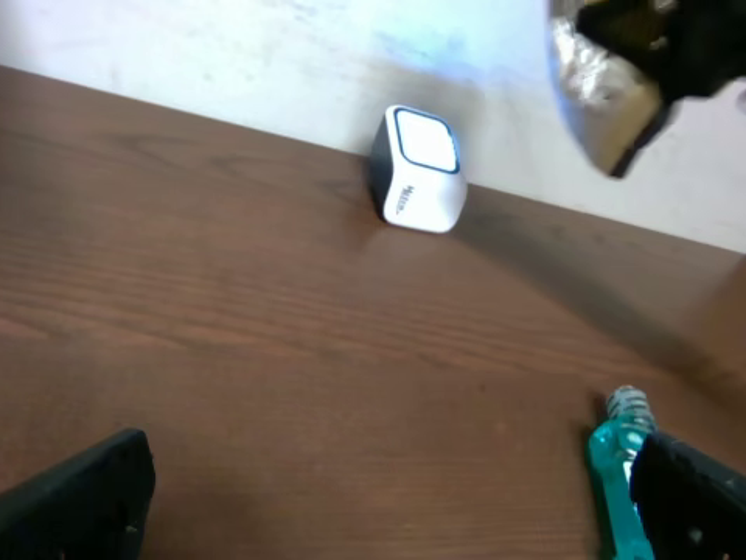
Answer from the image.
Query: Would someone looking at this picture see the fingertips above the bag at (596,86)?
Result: No.
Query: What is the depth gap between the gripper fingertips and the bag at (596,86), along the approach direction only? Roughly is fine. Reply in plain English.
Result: The approach-axis offset between the TCP and the bag at (596,86) is 29 centimeters.
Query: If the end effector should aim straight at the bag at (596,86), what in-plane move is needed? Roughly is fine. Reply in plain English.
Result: The gripper is lined up with the bag at (596,86) once it moves 14 centimeters to the right and 4 centimeters up.
